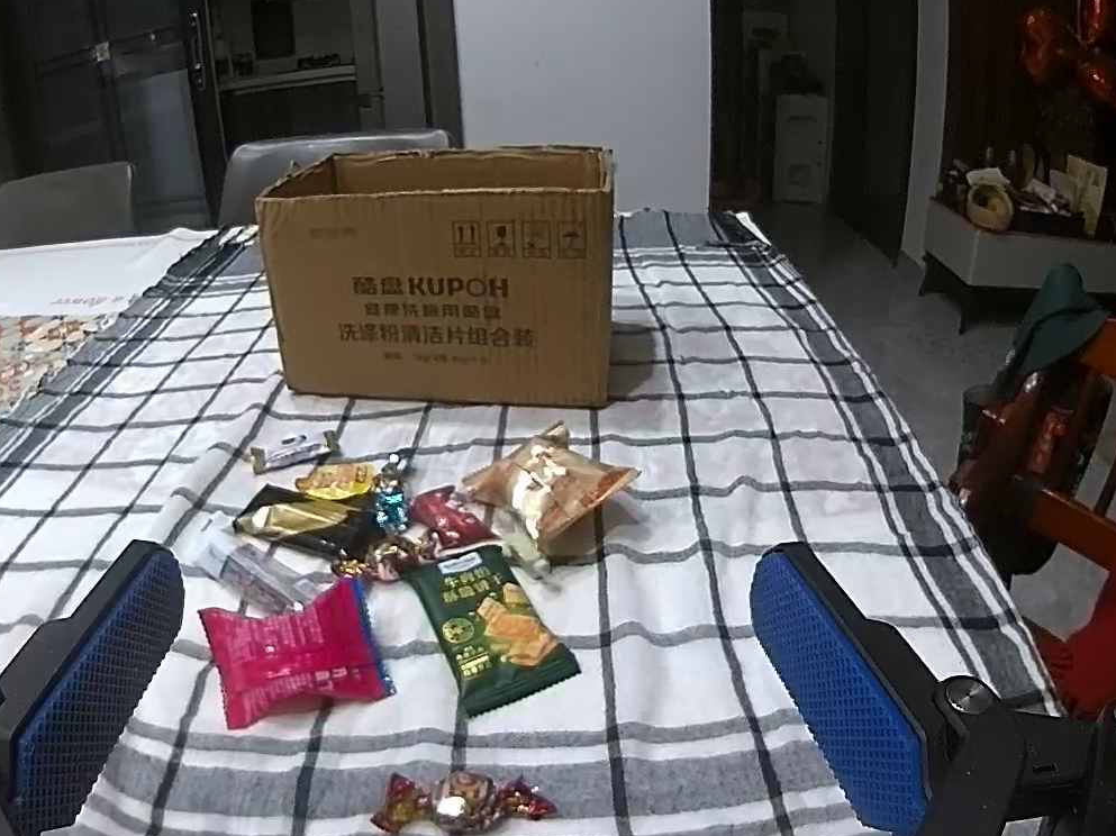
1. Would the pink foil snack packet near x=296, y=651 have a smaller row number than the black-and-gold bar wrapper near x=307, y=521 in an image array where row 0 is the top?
no
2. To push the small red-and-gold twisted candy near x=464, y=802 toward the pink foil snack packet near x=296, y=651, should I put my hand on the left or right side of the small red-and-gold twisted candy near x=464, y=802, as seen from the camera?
right
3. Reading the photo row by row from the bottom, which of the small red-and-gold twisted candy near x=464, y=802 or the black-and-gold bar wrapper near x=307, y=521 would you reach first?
the small red-and-gold twisted candy
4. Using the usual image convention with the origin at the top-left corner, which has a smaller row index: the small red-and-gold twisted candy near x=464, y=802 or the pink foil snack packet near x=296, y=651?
the pink foil snack packet
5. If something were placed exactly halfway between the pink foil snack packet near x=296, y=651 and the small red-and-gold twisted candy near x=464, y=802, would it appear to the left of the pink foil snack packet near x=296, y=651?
no
